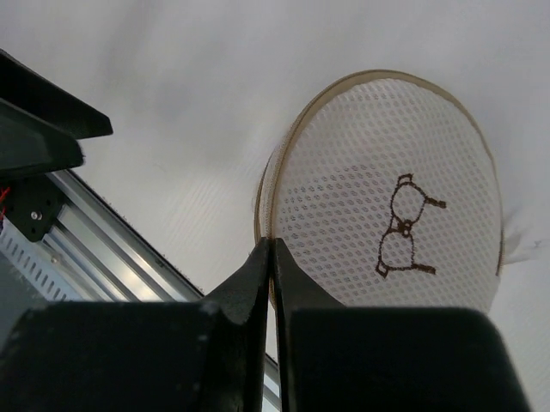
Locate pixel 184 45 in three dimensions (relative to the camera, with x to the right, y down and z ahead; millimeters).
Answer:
(-85, -147, 307)

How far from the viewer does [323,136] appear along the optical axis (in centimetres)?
17.4

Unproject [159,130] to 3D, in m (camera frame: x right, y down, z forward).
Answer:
(-0.112, -0.073, 0.322)

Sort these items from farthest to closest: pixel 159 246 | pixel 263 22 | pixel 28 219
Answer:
pixel 28 219 → pixel 159 246 → pixel 263 22

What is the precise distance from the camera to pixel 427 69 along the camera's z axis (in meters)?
0.250

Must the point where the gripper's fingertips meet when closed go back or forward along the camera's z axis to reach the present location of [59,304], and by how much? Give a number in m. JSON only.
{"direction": "back", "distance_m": 0.116}

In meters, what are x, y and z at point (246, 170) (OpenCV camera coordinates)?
(-0.027, -0.031, 0.300)

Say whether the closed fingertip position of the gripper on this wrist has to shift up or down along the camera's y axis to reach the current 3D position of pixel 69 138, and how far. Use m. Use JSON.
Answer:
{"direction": "up", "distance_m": 0.046}

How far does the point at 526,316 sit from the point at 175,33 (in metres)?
0.373

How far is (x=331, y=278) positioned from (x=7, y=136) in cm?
15.3

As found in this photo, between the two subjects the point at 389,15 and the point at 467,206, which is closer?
the point at 467,206

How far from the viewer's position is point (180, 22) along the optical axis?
0.307 metres

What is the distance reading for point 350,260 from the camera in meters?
0.175

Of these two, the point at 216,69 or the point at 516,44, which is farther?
the point at 216,69

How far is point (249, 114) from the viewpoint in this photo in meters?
0.294

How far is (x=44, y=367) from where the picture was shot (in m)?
0.030

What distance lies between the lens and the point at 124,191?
1.117ft

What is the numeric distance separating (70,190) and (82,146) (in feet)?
0.163

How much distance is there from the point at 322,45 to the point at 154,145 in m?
0.180

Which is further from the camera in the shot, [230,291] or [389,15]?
[389,15]

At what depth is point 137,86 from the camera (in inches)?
12.83

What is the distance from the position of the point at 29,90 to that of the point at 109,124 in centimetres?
4.8

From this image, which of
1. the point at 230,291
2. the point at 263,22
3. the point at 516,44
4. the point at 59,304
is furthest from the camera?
the point at 263,22

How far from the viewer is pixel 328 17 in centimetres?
26.8

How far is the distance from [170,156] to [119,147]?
0.061 metres

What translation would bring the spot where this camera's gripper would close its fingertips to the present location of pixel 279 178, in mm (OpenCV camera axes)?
(4, -31, 13)

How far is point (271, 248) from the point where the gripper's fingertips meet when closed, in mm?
17
